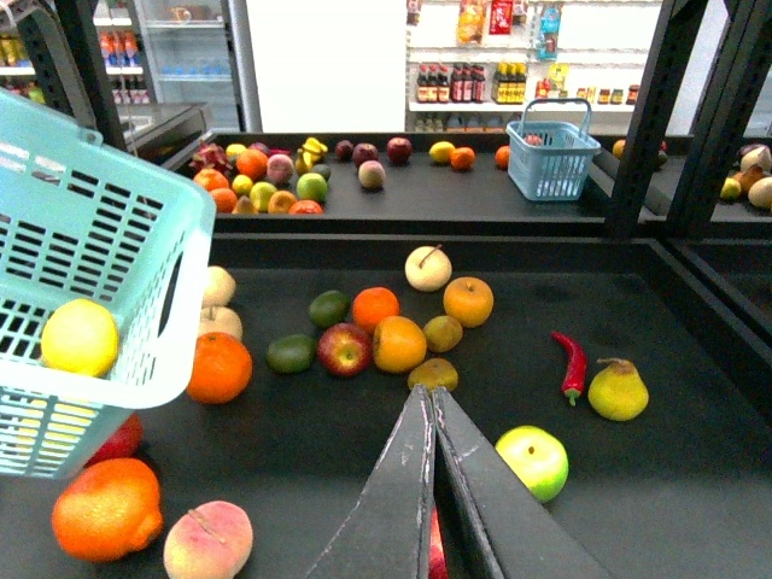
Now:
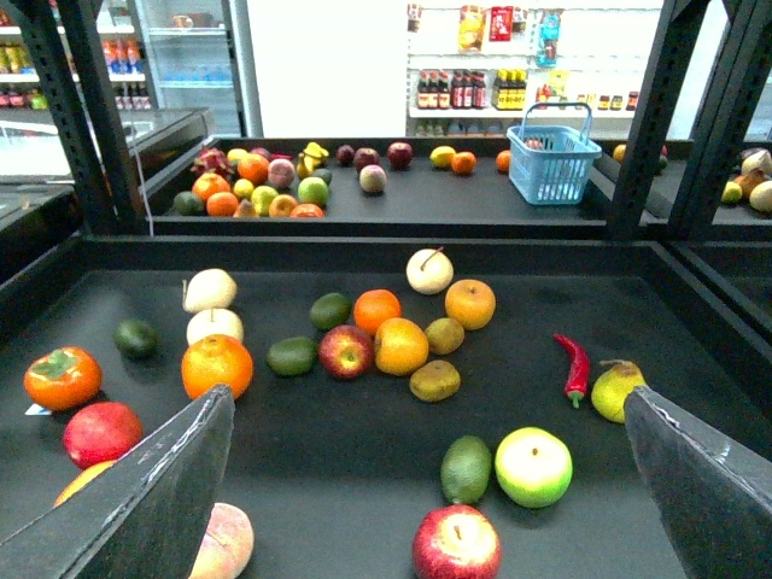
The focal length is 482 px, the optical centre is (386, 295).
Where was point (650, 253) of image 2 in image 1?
[648, 251]
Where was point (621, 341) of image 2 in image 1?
[619, 339]
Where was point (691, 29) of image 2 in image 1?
[691, 26]
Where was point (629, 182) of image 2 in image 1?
[627, 179]
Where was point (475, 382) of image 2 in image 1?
[473, 380]
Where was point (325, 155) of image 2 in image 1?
[323, 150]
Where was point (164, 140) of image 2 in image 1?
[163, 135]
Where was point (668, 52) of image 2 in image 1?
[668, 49]
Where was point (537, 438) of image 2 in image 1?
[533, 437]
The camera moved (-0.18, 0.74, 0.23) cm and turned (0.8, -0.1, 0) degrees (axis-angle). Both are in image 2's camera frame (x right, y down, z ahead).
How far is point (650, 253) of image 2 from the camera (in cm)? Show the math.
Match in image 1: (648, 251)
Lens distortion: small
Without the rotation = (648, 251) rotated by (-0.8, 0.1, 0) degrees = (649, 258)
Parallax in y = 258 - 253 = 5 px, too small to triangulate
Estimated depth ≈ 95.4 cm
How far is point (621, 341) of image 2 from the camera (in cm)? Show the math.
Match in image 1: (619, 339)
Lens distortion: small
Without the rotation = (619, 339) rotated by (-0.8, 0.1, 0) degrees = (620, 346)
Parallax in y = 346 - 341 = 5 px, too small to triangulate
Estimated depth ≈ 79.6 cm
